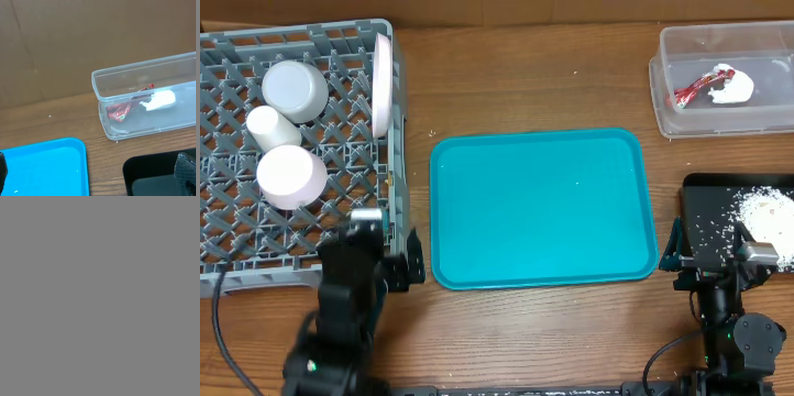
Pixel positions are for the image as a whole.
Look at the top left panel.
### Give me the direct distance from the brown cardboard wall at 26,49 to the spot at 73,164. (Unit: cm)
39.9cm

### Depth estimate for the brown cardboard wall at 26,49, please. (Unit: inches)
About 21.8in.

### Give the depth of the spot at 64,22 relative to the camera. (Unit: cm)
Depth: 52.8cm.

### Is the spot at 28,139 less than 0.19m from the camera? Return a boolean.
false

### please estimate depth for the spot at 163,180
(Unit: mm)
Approximately 278mm.

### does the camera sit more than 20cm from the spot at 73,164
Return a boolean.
true

